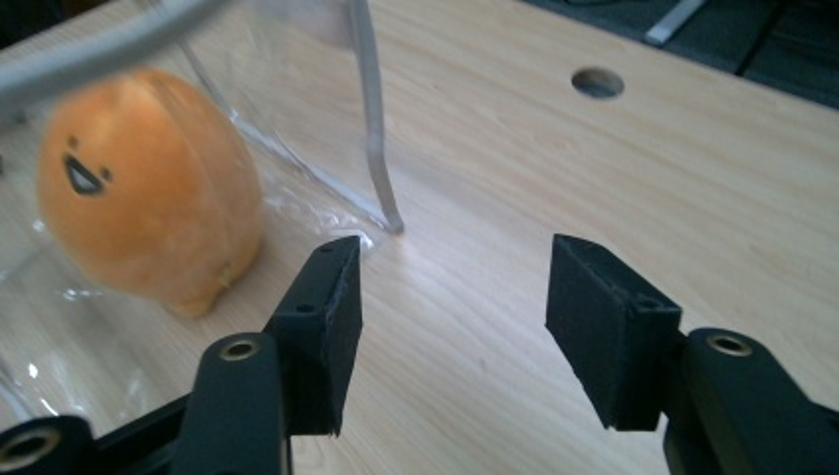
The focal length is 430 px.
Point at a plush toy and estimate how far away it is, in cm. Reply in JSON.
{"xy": [149, 194], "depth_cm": 21.0}
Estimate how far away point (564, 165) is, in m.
0.35
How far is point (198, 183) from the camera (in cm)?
21.9
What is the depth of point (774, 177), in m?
0.34
